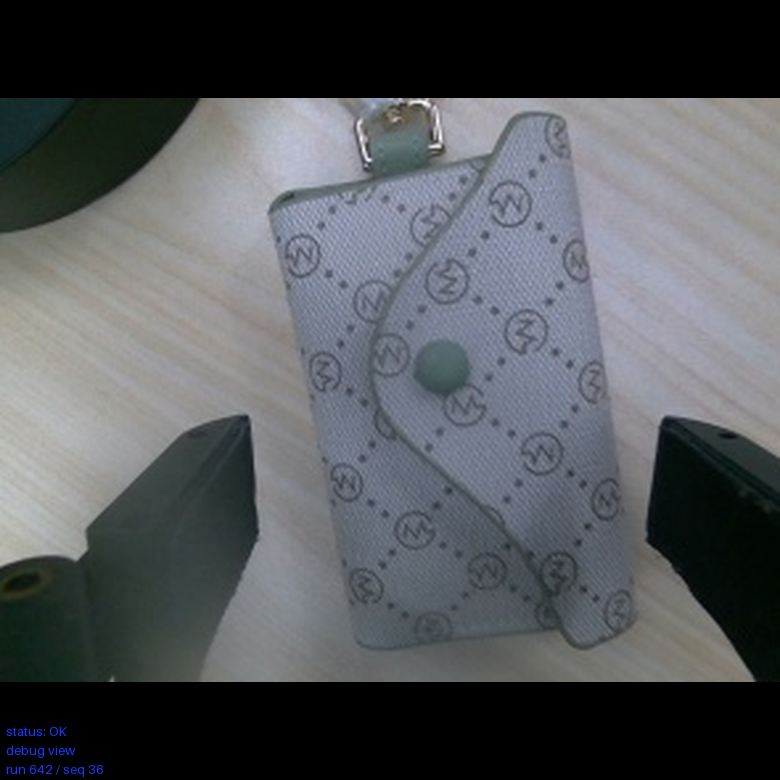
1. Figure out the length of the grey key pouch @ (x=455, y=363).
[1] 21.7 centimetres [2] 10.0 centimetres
2
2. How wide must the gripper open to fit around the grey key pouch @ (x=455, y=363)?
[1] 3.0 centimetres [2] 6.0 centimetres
2
